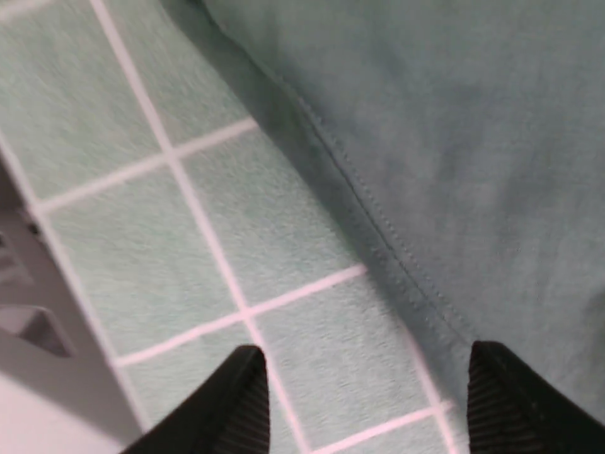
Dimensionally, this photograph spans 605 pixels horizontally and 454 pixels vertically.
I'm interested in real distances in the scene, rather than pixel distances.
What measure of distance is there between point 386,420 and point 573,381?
64 millimetres

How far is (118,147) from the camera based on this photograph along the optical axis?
0.17 m

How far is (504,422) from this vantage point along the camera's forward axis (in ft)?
0.30

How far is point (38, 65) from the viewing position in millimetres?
170

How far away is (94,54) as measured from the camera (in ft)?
0.55

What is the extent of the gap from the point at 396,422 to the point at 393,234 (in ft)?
0.22

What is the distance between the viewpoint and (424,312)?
176 millimetres

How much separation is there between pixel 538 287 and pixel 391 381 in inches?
2.21

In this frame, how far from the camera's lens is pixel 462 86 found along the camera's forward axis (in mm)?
161

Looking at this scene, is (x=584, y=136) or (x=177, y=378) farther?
(x=177, y=378)

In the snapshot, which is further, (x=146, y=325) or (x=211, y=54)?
(x=146, y=325)

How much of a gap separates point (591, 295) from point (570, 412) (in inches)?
4.02

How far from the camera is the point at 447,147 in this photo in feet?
0.54

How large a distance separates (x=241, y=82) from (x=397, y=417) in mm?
120

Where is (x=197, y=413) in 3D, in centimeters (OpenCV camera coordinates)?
(-1.6, 2.8, 8.8)

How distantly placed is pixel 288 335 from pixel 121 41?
100 mm

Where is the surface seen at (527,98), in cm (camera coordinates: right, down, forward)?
(6.5, -3.7, 16.1)

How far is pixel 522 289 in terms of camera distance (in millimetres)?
172

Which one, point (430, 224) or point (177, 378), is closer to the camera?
point (430, 224)

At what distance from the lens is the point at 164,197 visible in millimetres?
178

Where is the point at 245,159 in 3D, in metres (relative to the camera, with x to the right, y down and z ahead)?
(-0.017, -0.020, 0.173)
